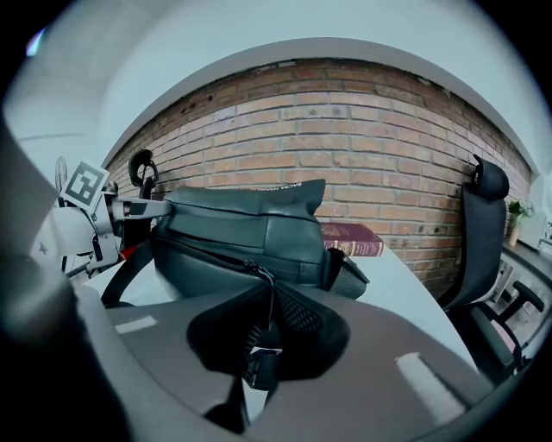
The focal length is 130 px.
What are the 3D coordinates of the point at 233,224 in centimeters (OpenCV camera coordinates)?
(-5.0, 0.7, 14.7)

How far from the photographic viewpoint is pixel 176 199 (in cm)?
20.1

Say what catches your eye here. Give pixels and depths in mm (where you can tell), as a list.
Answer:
- bag [241,229]: 140 mm
- slider [261,274]
- brick wall [345,139]: 375 mm

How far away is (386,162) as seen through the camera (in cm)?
35.5

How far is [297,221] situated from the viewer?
0.413 ft

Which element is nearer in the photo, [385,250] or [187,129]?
[385,250]

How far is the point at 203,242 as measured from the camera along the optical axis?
146 millimetres

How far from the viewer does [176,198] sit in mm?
203

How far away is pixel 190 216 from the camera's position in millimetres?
172

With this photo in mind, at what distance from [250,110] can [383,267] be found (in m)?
0.677

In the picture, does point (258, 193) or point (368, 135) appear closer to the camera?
point (258, 193)

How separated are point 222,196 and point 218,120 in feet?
1.701

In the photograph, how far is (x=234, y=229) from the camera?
0.143 metres

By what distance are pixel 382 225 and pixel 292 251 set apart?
0.483 meters

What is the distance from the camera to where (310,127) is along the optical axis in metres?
0.393

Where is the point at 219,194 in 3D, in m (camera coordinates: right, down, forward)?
(-0.081, -0.033, 0.174)

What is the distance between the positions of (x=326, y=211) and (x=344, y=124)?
0.318 m

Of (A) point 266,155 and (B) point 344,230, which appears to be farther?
(A) point 266,155
